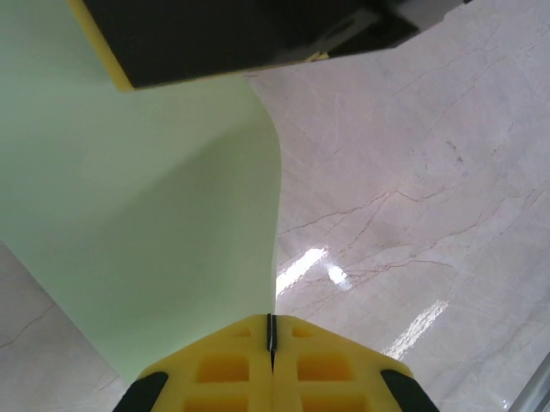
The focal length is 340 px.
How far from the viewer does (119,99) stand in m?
0.12

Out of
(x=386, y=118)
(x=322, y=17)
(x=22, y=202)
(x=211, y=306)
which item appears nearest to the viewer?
(x=322, y=17)

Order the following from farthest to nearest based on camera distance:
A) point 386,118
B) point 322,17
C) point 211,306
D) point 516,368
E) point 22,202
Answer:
point 516,368 > point 386,118 > point 211,306 > point 22,202 > point 322,17

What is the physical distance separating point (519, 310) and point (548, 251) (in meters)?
0.05

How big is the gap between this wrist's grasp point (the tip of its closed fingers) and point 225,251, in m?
0.05

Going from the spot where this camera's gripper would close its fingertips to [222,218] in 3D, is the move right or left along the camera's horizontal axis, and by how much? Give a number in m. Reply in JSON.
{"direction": "left", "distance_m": 0.020}

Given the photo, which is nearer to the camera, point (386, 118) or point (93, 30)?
point (93, 30)

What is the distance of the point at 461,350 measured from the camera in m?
0.19

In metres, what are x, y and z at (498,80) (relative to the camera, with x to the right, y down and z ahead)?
(0.133, -0.074, 0.195)

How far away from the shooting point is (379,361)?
0.07 m

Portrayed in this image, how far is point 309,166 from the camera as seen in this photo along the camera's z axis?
14.6 cm

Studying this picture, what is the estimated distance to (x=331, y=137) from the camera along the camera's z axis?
0.492 feet

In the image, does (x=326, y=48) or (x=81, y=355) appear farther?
(x=81, y=355)

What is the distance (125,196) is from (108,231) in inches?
0.53

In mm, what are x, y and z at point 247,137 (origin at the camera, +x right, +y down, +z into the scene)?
(-9, -28, 136)

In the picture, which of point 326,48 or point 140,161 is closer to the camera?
point 326,48

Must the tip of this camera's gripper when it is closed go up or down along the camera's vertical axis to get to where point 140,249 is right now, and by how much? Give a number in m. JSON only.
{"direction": "up", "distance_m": 0.020}

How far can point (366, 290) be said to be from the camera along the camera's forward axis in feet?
0.52

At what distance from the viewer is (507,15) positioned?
197mm

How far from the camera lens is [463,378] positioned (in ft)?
0.62

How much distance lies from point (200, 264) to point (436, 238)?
0.12 metres

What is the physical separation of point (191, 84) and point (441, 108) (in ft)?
0.43

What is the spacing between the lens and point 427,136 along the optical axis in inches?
6.82

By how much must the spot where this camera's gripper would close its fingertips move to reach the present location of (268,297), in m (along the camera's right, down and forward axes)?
(-0.001, 0.003, 0.048)

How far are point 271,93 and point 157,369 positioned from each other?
0.11 m

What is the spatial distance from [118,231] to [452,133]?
0.17 meters

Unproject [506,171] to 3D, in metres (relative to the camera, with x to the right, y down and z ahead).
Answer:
(0.141, -0.021, 0.199)
